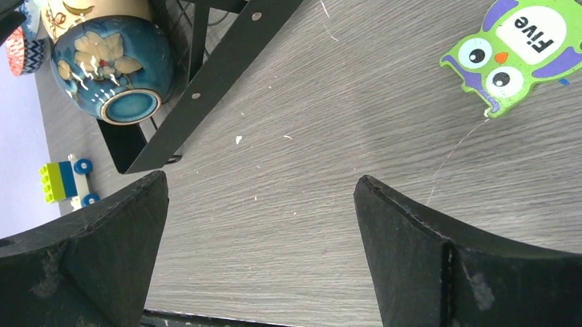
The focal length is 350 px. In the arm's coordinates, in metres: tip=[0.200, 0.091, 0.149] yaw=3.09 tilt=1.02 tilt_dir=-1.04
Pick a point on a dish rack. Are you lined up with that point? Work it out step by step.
Dish rack: at (213, 2)
Where the gripper would land, going straight down: (391, 151)
Offset right in the picture ≈ -0.092 m
Offset up in the picture ≈ 0.105 m
Picture right, in the arm's axes = (cos(yaw), sin(yaw)) = (cos(3.09), sin(3.09)) = (-0.999, 0.052)
Picture up, in the arm's axes = (-sin(yaw), cos(yaw)) = (-0.052, -0.999)
Move = offset right × picture right + offset up × picture up = -0.092 × (-0.999, 0.052) + 0.105 × (-0.052, -0.999) = (0.086, -0.110) m
Target = tip + move = (0.200, 0.091) + (0.086, -0.110) = (0.286, -0.019) m
Length of the move = √(0.086² + (-0.110)²) = 0.140 m
Lined up (within 0.02 m)? 0.140 ≥ 0.02, so no
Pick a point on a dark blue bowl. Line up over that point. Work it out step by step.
Dark blue bowl: at (112, 56)
Where the gripper would land, going straight down: (391, 151)
Offset right in the picture ≈ -0.224 m
Offset up in the picture ≈ 0.082 m
Picture right, in the arm's axes = (cos(yaw), sin(yaw)) = (cos(3.09), sin(3.09)) = (-0.999, 0.052)
Picture up, in the arm's axes = (-sin(yaw), cos(yaw)) = (-0.052, -0.999)
Move = offset right × picture right + offset up × picture up = -0.224 × (-0.999, 0.052) + 0.082 × (-0.052, -0.999) = (0.220, -0.094) m
Target = tip + move = (0.200, 0.091) + (0.220, -0.094) = (0.420, -0.003) m
Length of the move = √(0.220² + (-0.094)²) = 0.239 m
Lined up to begin with (within 0.02 m)? 0.239 ≥ 0.02, so no
